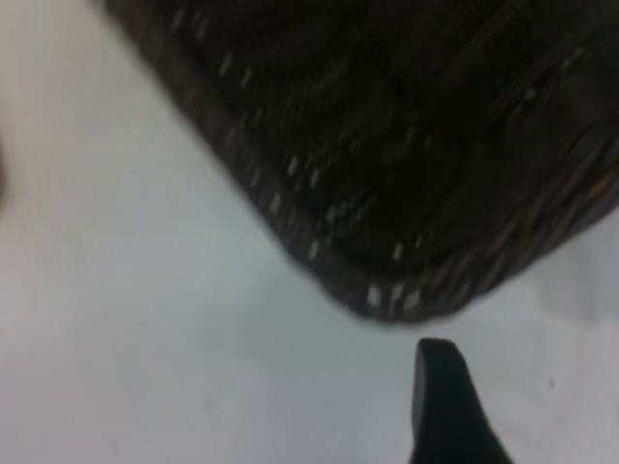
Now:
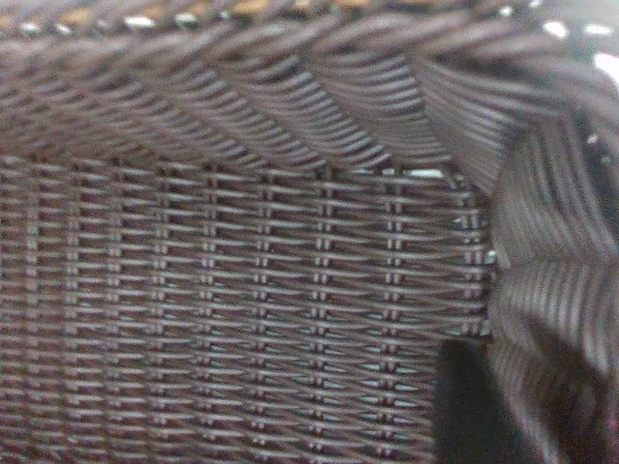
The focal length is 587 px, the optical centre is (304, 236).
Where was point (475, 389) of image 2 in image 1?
on the gripper
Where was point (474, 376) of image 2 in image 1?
on the gripper
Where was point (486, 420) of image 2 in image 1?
on the gripper
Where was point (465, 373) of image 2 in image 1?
on the gripper
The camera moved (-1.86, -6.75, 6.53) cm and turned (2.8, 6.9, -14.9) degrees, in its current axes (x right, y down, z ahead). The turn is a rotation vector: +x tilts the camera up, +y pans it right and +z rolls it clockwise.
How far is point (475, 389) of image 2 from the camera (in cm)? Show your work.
In image 1: it moves with the camera, so can't triangulate
Depth by eye ≈ 10.2 cm
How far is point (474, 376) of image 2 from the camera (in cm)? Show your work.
In image 1: it moves with the camera, so can't triangulate
Depth by eye ≈ 10.6 cm
